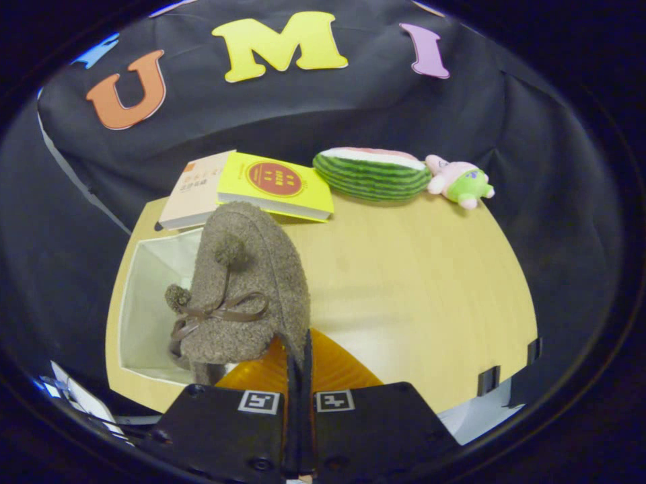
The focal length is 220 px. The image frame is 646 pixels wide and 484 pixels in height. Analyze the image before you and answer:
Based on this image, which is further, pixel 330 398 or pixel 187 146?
pixel 187 146

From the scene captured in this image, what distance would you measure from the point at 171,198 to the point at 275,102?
42.6 cm

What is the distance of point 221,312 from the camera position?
0.101 meters

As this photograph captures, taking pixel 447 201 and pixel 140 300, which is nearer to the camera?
pixel 140 300

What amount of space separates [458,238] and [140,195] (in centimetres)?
112.1

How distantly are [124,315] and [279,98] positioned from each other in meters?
0.702

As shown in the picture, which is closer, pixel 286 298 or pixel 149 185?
pixel 286 298

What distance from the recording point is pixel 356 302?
386 millimetres

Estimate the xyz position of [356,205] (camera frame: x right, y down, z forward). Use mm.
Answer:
(85, -105, 535)

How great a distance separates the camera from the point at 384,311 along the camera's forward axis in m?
0.371

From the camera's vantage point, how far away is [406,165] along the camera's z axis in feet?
1.427

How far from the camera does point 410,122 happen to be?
58.8 cm

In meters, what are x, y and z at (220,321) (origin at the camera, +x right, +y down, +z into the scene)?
(-0.054, 0.049, 0.099)

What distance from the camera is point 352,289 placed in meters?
0.402

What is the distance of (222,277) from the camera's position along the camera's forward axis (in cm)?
11.3

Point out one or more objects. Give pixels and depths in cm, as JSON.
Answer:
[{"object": "open white storage box", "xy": [147, 303], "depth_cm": 27.3}, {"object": "wooden table", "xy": [433, 282], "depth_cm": 40.0}, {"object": "watermelon-slice toy", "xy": [372, 173], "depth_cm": 44.6}, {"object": "fuzzy grey-brown shoe", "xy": [247, 282], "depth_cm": 11.5}, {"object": "yellow book", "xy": [277, 185], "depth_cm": 45.4}, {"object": "beige book", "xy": [194, 191], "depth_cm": 43.2}]

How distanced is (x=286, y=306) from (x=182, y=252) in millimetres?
309

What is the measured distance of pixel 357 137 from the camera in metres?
0.633
